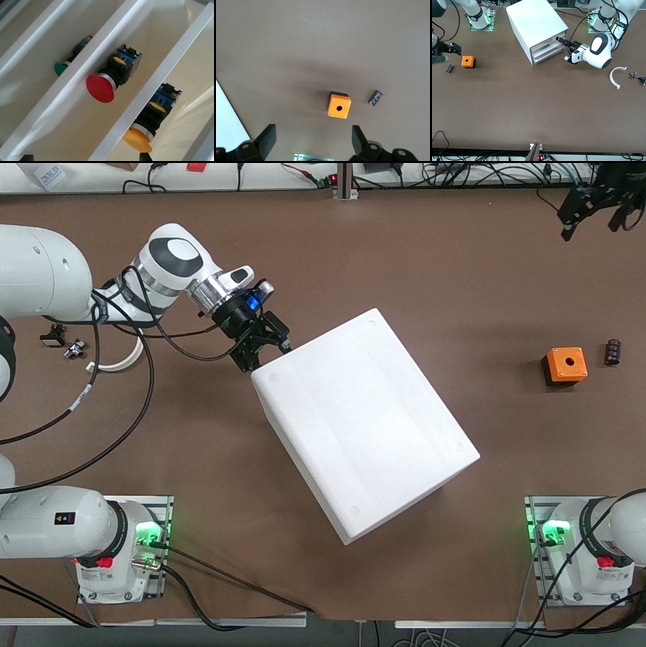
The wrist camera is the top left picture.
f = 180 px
how much to move the arm left or right and up or down so it lines up with the drawer at pixel 167,74
[centimeters] -> right 7.5 and up 7.6
Along the gripper's forward direction, how far do the fingertips have left to the drawer at pixel 167,74 (centimeters)? -> 1.3
